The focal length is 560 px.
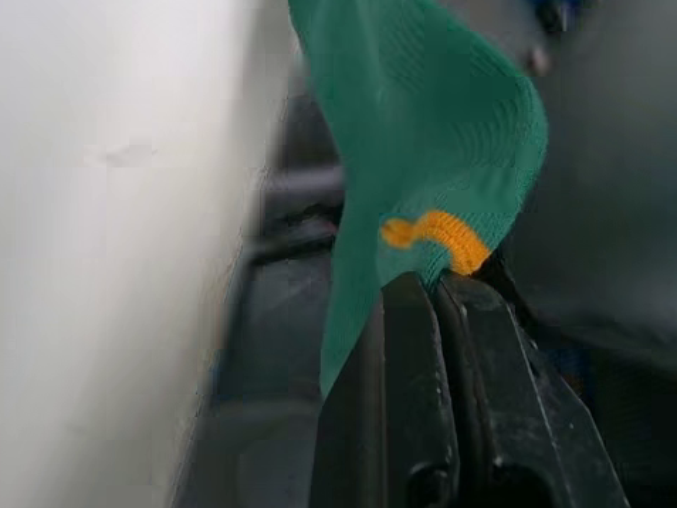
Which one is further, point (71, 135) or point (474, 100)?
point (71, 135)

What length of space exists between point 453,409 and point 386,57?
0.292ft

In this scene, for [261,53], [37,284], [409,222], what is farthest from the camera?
[261,53]

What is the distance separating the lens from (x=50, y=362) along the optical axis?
5.80 inches

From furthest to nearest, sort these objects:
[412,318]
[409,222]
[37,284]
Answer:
[37,284]
[409,222]
[412,318]

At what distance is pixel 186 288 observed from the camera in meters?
0.172

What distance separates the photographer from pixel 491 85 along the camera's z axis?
0.101m

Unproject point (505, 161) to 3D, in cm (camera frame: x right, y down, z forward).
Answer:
(3.0, -1.6, 9.7)

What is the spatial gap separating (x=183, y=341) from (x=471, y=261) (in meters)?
0.104

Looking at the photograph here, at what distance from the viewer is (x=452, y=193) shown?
10.2 centimetres

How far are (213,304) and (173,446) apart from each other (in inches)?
1.63

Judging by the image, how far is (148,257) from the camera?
0.169 metres

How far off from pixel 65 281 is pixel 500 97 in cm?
12.2

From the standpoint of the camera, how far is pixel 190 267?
0.175 m

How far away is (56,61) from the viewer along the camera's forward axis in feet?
0.571

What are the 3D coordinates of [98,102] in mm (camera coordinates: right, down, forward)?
(-74, -47, 177)

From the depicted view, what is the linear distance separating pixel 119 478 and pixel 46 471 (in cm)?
1.7

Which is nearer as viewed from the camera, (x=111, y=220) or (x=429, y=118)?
(x=429, y=118)

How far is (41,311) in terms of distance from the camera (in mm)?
150

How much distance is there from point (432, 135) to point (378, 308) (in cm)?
4.9

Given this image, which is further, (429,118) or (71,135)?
(71,135)

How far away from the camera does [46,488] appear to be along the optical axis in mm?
138

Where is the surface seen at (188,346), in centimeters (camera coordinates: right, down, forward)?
(-4.3, 2.7, 16.7)
